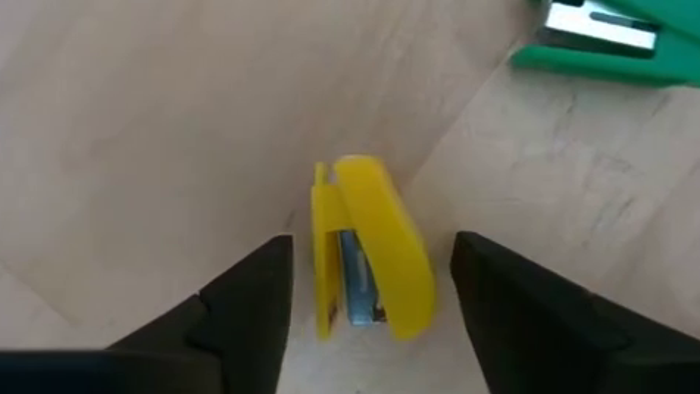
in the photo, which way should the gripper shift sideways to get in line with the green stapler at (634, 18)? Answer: right
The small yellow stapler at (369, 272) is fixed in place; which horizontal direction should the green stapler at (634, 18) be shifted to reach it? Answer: left
